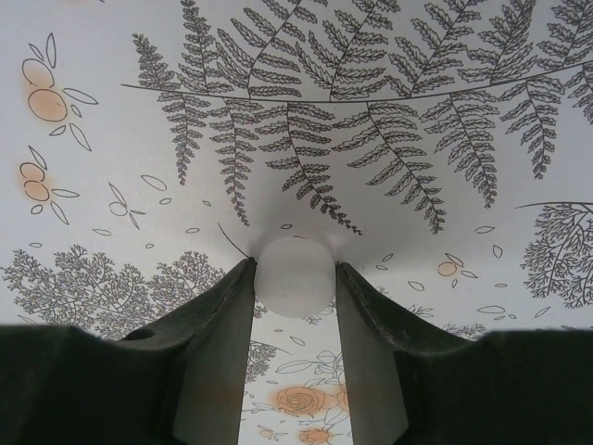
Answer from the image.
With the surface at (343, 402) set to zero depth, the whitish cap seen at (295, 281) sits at -6.1 cm.
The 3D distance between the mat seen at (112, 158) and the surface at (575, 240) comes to 17.2 cm.
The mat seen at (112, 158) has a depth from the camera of 12.9 cm.
